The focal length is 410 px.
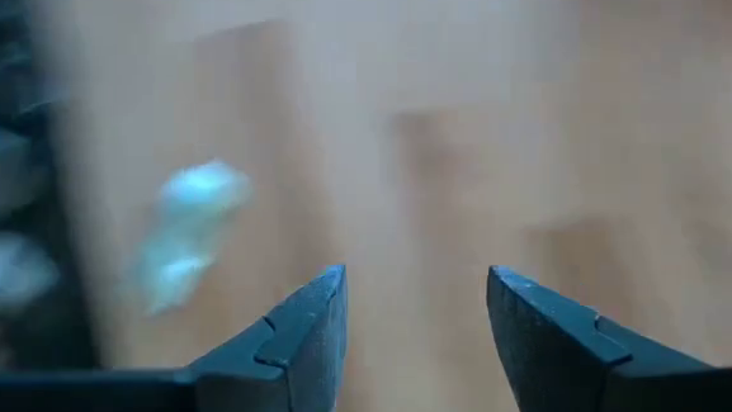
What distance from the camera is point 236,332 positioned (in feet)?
0.580

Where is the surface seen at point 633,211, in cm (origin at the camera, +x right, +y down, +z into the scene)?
(12.1, 0.2, 18.0)

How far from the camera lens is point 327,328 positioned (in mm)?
83

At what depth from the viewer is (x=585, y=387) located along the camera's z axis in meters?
0.062

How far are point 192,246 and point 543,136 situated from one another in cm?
16.3

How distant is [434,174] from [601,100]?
0.085 metres

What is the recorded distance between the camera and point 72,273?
0.180 m

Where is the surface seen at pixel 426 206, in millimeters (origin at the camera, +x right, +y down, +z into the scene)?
(27, 0, 181)

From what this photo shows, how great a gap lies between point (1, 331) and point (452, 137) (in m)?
0.209

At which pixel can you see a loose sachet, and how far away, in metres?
(184, 228), 0.179 metres

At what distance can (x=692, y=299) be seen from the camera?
0.176 m

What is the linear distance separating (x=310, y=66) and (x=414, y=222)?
8.4 centimetres

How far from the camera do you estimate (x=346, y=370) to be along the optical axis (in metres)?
0.175

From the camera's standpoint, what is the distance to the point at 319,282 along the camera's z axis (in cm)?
9.5

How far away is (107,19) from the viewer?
0.190 metres
